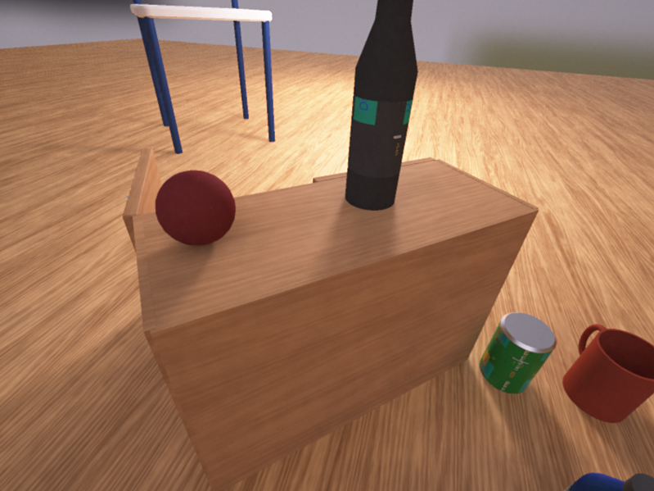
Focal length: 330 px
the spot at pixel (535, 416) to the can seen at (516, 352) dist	11.2cm
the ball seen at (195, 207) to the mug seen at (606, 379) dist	56.8cm
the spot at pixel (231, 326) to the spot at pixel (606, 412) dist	55.2cm
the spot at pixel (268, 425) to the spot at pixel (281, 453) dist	8.5cm
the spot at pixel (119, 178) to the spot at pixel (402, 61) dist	107.7cm
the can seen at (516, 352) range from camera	46.1cm
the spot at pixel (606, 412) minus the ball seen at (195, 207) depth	20.9cm
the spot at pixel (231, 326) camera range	25.3cm
